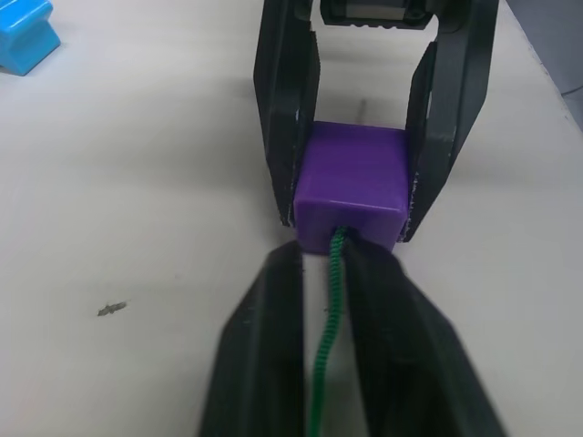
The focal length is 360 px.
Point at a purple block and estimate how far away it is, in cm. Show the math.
Position in the image: (352, 177)
Edge pixels: (297, 188), (407, 188)
Size in pixels = 407 - 297 = 110 px
Real size ≈ 2.8 cm
Depth = focal length * real size / size in pixels = 360 * 2.8 / 110 = 9.2 cm
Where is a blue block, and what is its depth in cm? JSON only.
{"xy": [29, 38], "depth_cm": 15.0}
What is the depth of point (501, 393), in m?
0.087
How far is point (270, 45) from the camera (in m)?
0.095
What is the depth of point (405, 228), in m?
0.099
